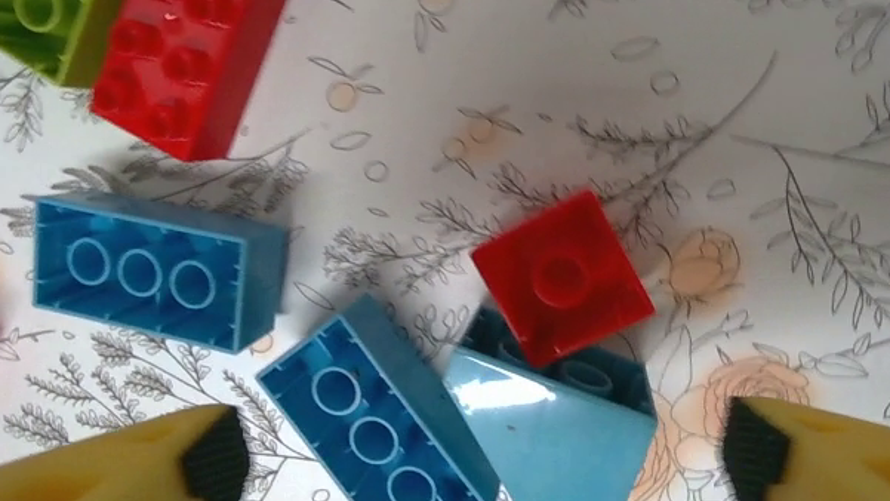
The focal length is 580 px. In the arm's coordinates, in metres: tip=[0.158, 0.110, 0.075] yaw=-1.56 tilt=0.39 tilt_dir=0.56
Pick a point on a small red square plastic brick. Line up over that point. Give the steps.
Small red square plastic brick: pixel (564, 273)
Where the gripper would land: (522, 340)
Gap right in the picture ~ 0.009 m
Gap up in the picture ~ 0.016 m
Picture right, in the arm's axes = (cos(yaw), sin(yaw)) = (cos(-1.56), sin(-1.56)) = (0.011, -1.000)
Picture up, in the arm's axes = (-sin(yaw), cos(yaw)) = (1.000, 0.011)
Move = gap right * picture right + gap up * picture up = 0.009 * (0.011, -1.000) + 0.016 * (1.000, 0.011) = (0.016, -0.009) m
Target = tip + move = (0.158, 0.110) + (0.016, -0.009) = (0.174, 0.101) m
Length of the move = sqrt(0.016**2 + (-0.009)**2) = 0.018 m
Lined up to begin with (within 0.02 m)? 0.018 < 0.02, so yes
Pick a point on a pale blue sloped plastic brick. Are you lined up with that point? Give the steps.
Pale blue sloped plastic brick: pixel (551, 443)
Where the gripper would land: (522, 340)
Gap right in the picture ~ 0.007 m
Gap up in the picture ~ -0.021 m
Picture right, in the arm's axes = (cos(yaw), sin(yaw)) = (cos(-1.56), sin(-1.56)) = (0.011, -1.000)
Picture up, in the arm's axes = (-sin(yaw), cos(yaw)) = (1.000, 0.011)
Move = gap right * picture right + gap up * picture up = 0.007 * (0.011, -1.000) + (-0.021) * (1.000, 0.011) = (-0.021, -0.007) m
Target = tip + move = (0.158, 0.110) + (-0.021, -0.007) = (0.137, 0.103) m
Length of the move = sqrt((-0.021)**2 + (-0.007)**2) = 0.022 m
Lined up (within 0.02 m)? 0.022 >= 0.02, so no
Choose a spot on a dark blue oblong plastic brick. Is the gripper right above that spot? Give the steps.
Dark blue oblong plastic brick: pixel (378, 438)
Where the gripper would land: (522, 340)
Gap right in the picture ~ -0.039 m
Gap up in the picture ~ -0.031 m
Picture right, in the arm's axes = (cos(yaw), sin(yaw)) = (cos(-1.56), sin(-1.56)) = (0.011, -1.000)
Picture up, in the arm's axes = (-sin(yaw), cos(yaw)) = (1.000, 0.011)
Move = gap right * picture right + gap up * picture up = -0.039 * (0.011, -1.000) + (-0.031) * (1.000, 0.011) = (-0.031, 0.039) m
Target = tip + move = (0.158, 0.110) + (-0.031, 0.039) = (0.127, 0.149) m
Length of the move = sqrt((-0.031)**2 + 0.039**2) = 0.050 m
Lined up (within 0.02 m)? 0.050 >= 0.02, so no
